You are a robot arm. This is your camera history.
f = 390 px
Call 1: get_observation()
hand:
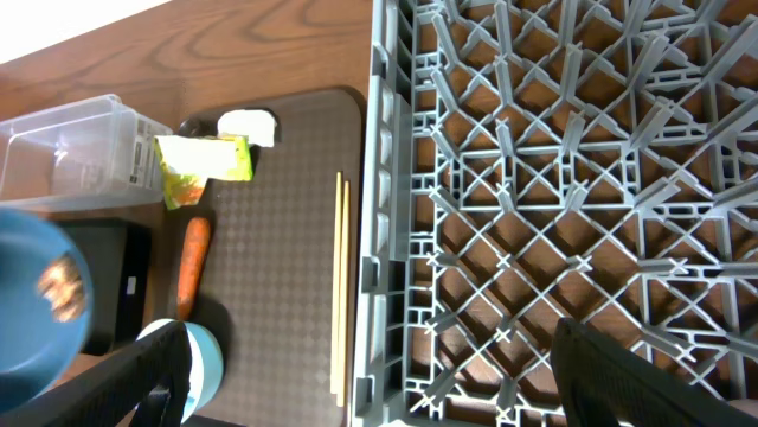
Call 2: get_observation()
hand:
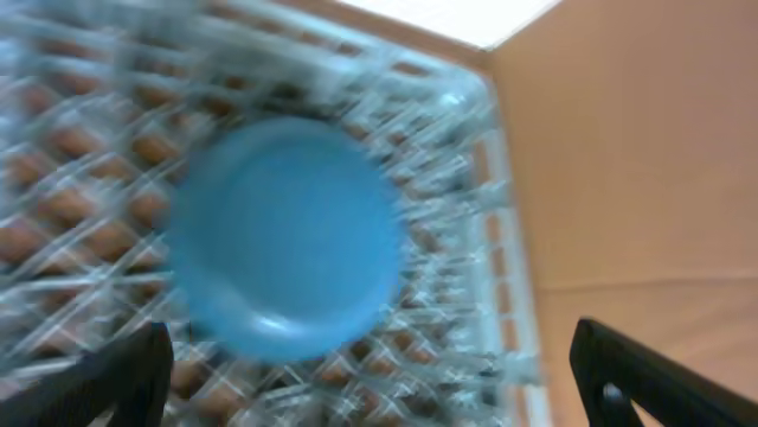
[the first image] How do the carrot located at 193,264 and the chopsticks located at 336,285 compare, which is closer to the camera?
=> the chopsticks
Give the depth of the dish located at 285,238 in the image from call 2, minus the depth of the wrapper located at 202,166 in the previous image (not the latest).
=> -21.7 centimeters
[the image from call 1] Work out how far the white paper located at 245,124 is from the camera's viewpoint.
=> 48.5 centimeters
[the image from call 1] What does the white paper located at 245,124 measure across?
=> 3.9 centimeters
